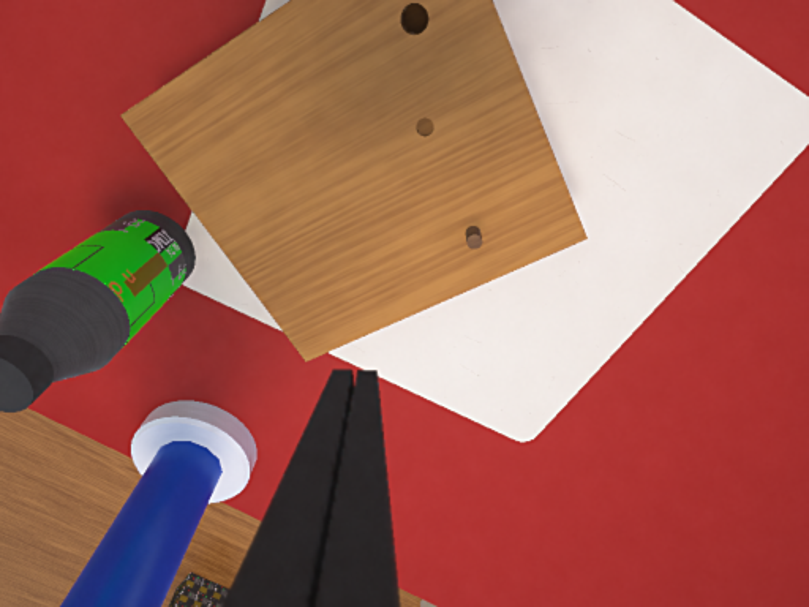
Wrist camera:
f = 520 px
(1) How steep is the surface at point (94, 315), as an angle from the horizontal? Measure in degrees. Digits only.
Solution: 66
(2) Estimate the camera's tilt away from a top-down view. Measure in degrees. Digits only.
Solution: 30
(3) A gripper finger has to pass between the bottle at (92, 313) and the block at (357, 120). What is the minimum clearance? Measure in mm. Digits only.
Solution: 39
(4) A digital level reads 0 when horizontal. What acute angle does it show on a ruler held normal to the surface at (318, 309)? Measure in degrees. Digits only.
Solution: 90
